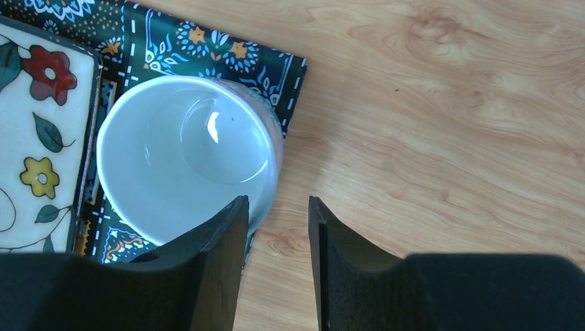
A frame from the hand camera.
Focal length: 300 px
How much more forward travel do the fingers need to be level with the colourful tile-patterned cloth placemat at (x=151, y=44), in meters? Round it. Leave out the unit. 0.12
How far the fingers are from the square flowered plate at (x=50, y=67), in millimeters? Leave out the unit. 189
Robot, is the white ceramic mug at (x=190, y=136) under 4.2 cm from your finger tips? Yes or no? No
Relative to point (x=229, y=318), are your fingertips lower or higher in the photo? Higher
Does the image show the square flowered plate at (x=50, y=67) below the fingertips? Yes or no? No
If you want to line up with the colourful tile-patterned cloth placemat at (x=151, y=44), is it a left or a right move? left
